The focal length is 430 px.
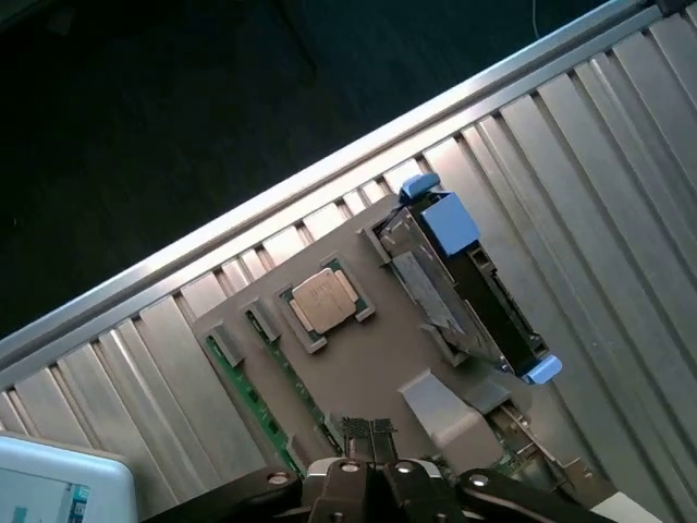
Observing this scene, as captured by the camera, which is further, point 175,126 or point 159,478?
point 175,126

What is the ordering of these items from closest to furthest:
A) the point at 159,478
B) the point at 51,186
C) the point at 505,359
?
1. the point at 505,359
2. the point at 159,478
3. the point at 51,186

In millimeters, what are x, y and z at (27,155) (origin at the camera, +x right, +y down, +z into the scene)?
(-938, -327, 1243)

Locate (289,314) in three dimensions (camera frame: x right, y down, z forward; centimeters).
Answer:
(-4.7, 3.9, 35.0)

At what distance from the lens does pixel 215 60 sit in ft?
4.180

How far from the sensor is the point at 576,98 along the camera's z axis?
0.386 metres

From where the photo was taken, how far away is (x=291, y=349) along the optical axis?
1.179ft

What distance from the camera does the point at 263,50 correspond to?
4.194 ft

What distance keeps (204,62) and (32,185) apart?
61.8 cm

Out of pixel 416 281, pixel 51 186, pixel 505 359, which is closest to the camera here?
pixel 505 359

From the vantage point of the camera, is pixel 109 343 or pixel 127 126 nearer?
pixel 109 343

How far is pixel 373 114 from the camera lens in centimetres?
126.6

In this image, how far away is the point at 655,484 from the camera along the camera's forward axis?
37.2cm

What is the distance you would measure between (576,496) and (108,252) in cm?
126.3

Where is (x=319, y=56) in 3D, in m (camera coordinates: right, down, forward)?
(-0.084, -0.631, 1.279)

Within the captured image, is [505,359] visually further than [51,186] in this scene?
No

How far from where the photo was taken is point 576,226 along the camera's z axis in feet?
1.250

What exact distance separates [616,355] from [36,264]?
4.628 feet

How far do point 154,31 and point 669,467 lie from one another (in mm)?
1537

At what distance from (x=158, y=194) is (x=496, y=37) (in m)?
1.118

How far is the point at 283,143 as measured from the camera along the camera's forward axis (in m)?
1.256

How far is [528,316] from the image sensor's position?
37.7 cm

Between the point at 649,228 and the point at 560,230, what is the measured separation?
0.272 feet
